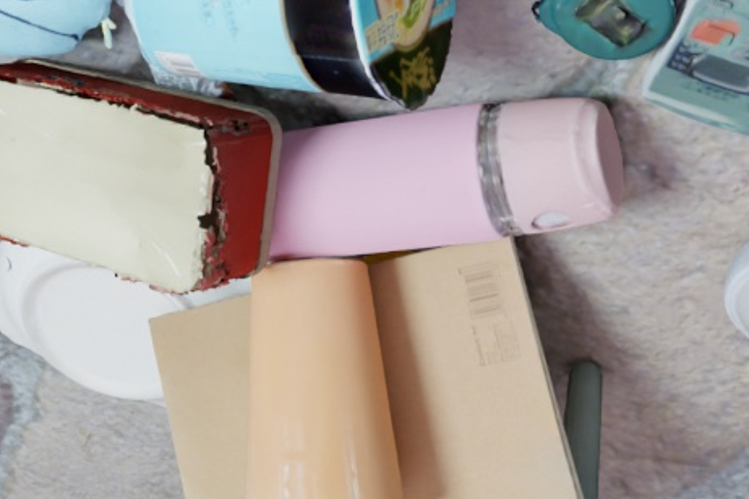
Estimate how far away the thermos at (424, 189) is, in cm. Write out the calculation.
Opposite edges: (274, 197), (622, 153)
Physical size across the view ≈ 17.1 cm
Apparent size = √((622 − 274)² + (197 − 153)²) = 351 px
Focal length ≈ 1490 px
Distance = focal length × physical size ÷ apparent size = 1490 × 17.1 ÷ 351 = 72.6 cm
